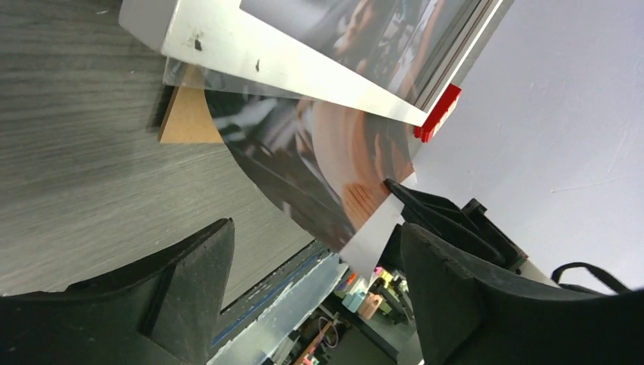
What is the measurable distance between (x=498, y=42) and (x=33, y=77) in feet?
2.641

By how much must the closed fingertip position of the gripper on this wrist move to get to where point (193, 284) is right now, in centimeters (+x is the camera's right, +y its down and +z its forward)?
(-3.7, 1.2, -5.0)

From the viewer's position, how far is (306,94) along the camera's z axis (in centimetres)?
16.8

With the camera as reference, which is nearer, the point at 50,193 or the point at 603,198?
the point at 50,193

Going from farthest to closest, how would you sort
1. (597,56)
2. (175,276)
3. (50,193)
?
(597,56), (50,193), (175,276)

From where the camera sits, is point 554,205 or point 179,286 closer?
point 179,286

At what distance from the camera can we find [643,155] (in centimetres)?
63.7

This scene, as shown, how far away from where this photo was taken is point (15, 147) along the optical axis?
0.102 m

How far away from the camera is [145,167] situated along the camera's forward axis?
0.489ft

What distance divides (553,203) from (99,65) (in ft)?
2.874

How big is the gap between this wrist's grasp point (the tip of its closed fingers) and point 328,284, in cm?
84.2

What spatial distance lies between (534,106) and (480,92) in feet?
0.371

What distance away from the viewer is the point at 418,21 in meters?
0.293

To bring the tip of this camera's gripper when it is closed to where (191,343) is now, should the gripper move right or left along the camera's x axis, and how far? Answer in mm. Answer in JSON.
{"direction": "left", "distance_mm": 37}

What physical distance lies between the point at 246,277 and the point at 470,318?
312mm

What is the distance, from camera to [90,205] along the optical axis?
0.137m

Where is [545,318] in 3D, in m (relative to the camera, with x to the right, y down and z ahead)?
(0.035, 0.021, 0.051)

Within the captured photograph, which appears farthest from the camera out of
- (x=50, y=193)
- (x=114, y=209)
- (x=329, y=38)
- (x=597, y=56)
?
(x=597, y=56)

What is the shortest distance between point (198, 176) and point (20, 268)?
0.084m

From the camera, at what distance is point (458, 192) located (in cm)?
83.3

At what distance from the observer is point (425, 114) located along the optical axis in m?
0.455

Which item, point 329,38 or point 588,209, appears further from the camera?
point 588,209

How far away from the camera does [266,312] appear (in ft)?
1.705

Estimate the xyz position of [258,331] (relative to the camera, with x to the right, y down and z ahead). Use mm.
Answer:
(-108, 252, 561)

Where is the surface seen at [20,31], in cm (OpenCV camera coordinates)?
(-8.0, -4.1, 8.7)

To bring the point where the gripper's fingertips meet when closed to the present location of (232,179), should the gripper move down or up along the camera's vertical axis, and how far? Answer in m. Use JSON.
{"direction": "up", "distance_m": 0.021}

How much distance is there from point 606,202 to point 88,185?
89.2 cm
